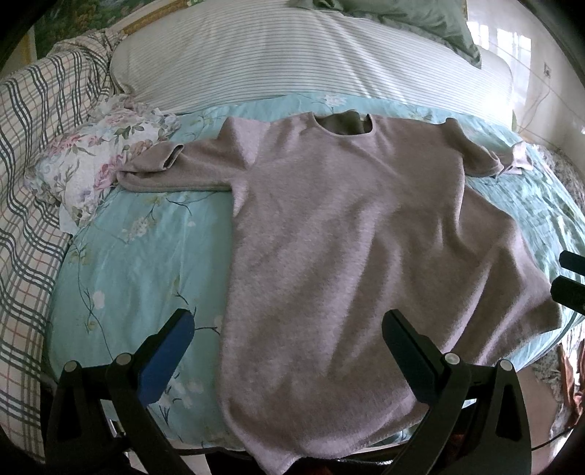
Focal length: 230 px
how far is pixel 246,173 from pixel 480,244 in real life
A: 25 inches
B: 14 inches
B
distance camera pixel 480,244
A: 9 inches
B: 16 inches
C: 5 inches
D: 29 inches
A
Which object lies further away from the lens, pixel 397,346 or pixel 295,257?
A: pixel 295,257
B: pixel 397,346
A
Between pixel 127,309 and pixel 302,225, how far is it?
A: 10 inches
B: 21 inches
A
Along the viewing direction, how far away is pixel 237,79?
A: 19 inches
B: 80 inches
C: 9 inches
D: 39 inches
A
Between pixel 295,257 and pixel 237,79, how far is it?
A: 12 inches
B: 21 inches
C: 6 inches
B
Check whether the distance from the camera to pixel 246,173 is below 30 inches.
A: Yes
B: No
A
